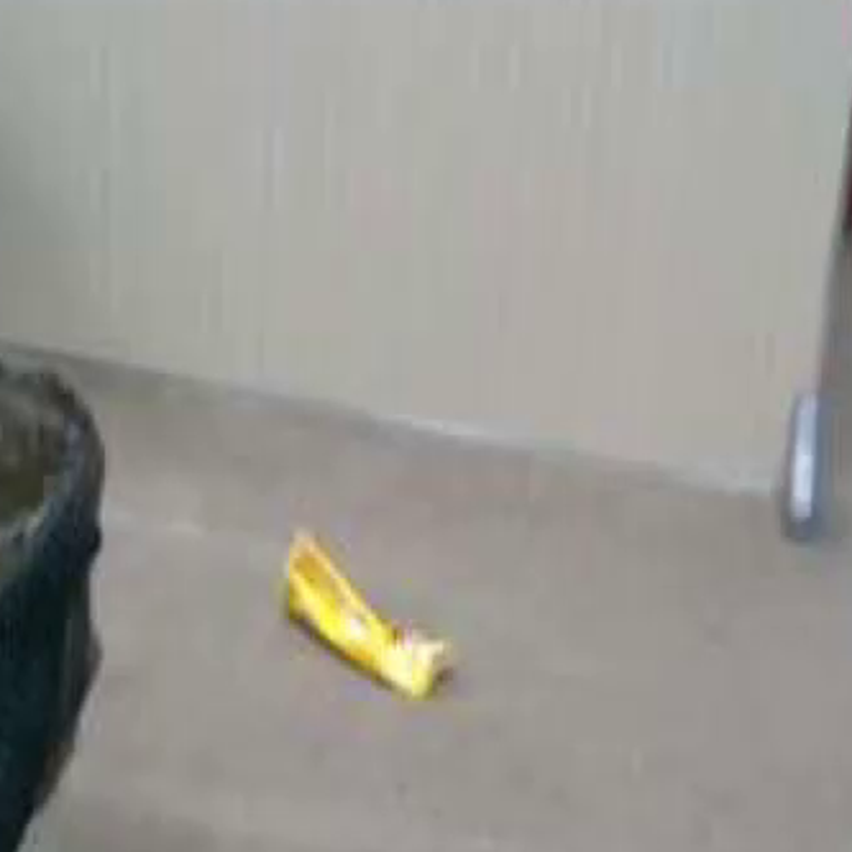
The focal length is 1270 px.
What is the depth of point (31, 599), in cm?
10.2
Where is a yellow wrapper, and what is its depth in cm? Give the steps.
Position in the image: (410, 658)
Edge pixels: (287, 565), (436, 682)
Size in the image = sqrt((436 - 287)**2 + (682 - 565)**2) = 189 px
Real size ~ 18.0 cm
Depth = focal length * real size / size in the image = 1270 * 18.0 / 189 = 121.0 cm
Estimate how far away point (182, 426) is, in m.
1.595
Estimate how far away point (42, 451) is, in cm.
75.2
